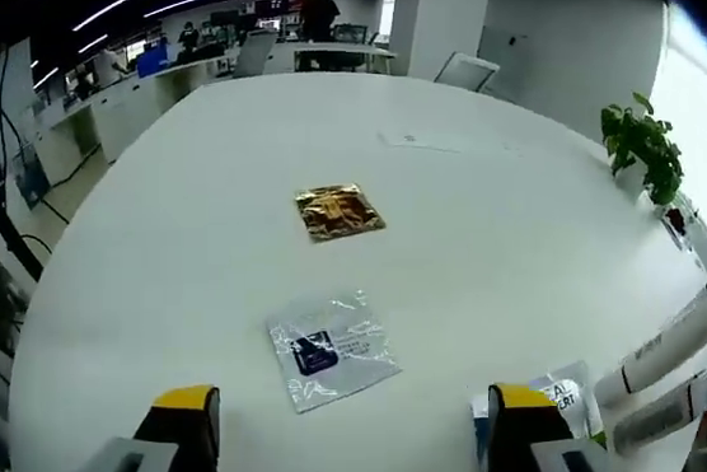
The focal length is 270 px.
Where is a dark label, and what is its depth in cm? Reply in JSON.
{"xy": [328, 350], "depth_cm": 15.1}
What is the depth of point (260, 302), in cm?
16.8
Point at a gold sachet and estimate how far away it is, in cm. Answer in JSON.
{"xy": [337, 210], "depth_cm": 23.2}
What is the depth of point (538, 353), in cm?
15.5
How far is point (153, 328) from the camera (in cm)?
14.4
